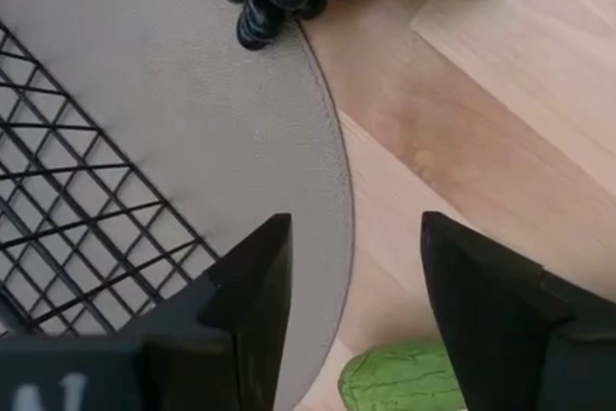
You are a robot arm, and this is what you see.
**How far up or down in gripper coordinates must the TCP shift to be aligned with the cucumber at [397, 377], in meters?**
down 0.097 meters

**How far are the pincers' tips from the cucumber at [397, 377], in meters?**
about 0.111 meters

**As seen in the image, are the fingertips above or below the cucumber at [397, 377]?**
above

